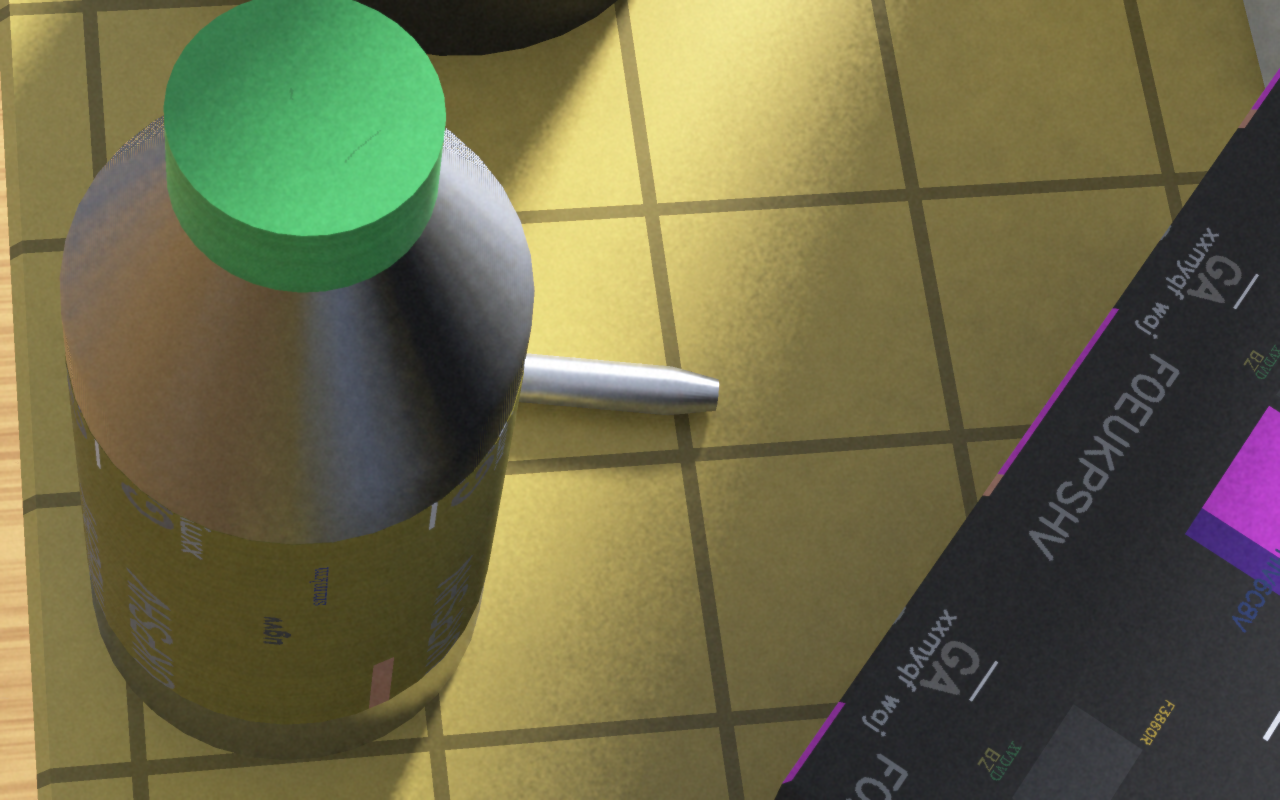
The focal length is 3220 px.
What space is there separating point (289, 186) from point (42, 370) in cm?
14.1

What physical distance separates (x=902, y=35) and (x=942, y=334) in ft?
0.174

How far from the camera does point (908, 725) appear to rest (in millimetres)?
393

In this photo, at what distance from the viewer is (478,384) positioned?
0.371 m

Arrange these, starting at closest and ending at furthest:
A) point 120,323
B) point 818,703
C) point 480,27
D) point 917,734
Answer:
1. point 120,323
2. point 917,734
3. point 818,703
4. point 480,27

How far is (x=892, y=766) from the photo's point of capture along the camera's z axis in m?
0.390

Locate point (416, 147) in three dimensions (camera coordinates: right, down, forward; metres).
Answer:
(-0.024, -0.027, 0.343)

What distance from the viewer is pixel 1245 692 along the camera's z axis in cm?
40.0

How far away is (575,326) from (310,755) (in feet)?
0.258

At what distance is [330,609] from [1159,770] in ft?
0.341

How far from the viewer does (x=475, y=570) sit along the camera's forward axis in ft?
1.395

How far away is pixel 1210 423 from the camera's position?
415 millimetres

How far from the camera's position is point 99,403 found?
1.213ft

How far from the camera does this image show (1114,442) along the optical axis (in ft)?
1.354

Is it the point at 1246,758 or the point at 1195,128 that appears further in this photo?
the point at 1195,128

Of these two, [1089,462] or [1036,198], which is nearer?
[1089,462]

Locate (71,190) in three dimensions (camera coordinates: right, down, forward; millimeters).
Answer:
(-85, -31, 483)
